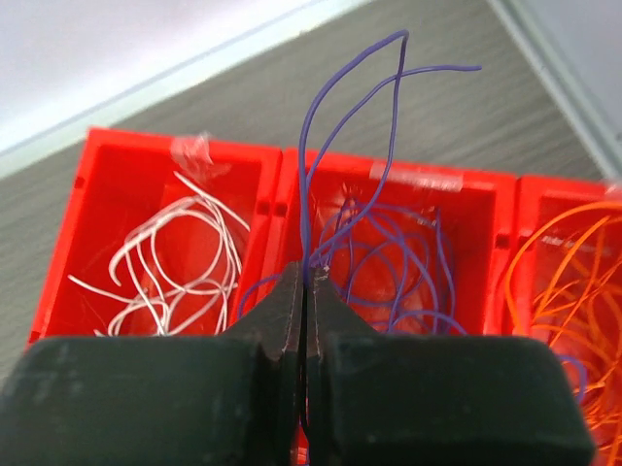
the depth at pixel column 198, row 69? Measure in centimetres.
32.0
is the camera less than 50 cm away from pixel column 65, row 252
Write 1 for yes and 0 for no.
1
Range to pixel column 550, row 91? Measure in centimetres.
27.4
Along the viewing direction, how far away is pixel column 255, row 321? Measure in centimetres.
8.9
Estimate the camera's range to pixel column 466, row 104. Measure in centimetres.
27.9
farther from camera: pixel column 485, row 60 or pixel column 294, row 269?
pixel column 485, row 60
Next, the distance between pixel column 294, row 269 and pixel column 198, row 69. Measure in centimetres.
25.3
